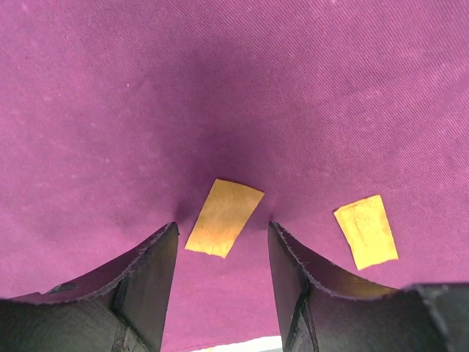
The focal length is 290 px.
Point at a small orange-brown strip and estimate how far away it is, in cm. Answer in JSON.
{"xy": [231, 202], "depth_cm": 14.4}
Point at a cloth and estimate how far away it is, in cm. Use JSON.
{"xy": [325, 104], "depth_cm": 11.2}
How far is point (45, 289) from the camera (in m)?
0.20
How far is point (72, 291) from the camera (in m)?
0.07
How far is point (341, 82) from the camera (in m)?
0.11
